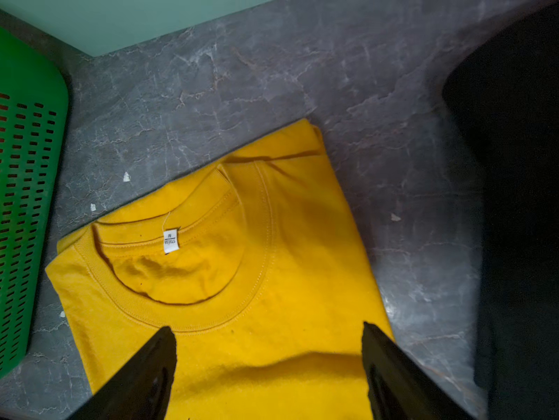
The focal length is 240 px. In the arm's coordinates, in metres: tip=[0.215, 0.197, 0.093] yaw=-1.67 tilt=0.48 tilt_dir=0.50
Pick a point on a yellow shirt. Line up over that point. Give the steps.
Yellow shirt: pixel (265, 295)
Spot straight below the gripper: (295, 276)
Error right in the picture ≈ -0.022 m
Error up in the picture ≈ -0.016 m
Picture right, in the arm's axes = (cos(yaw), sin(yaw)) = (cos(-1.67), sin(-1.67)) = (-0.099, -0.995)
Picture up, in the arm's axes = (-sin(yaw), cos(yaw)) = (0.995, -0.099)
Move = error right · picture right + error up · picture up = -0.022 · (-0.099, -0.995) + (-0.016) · (0.995, -0.099) = (-0.014, 0.023) m
New position = tip + move = (0.215, 0.197) + (-0.014, 0.023) = (0.201, 0.220) m
Length of the move = √((-0.014)² + 0.023²) = 0.027 m
Already lined up (within 0.02 m)? 0.027 ≥ 0.02, so no
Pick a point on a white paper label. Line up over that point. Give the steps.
White paper label: pixel (171, 245)
Spot straight below the gripper: (295, 276)
Error right in the picture ≈ -0.099 m
Error up in the picture ≈ 0.014 m
Picture right, in the arm's axes = (cos(yaw), sin(yaw)) = (cos(-1.67), sin(-1.67)) = (-0.099, -0.995)
Picture up, in the arm's axes = (-sin(yaw), cos(yaw)) = (0.995, -0.099)
Move = error right · picture right + error up · picture up = -0.099 · (-0.099, -0.995) + 0.014 · (0.995, -0.099) = (0.024, 0.097) m
New position = tip + move = (0.215, 0.197) + (0.024, 0.097) = (0.239, 0.294) m
Length of the move = √(0.024² + 0.097²) = 0.100 m
Already lined up (within 0.02 m)? 0.100 ≥ 0.02, so no
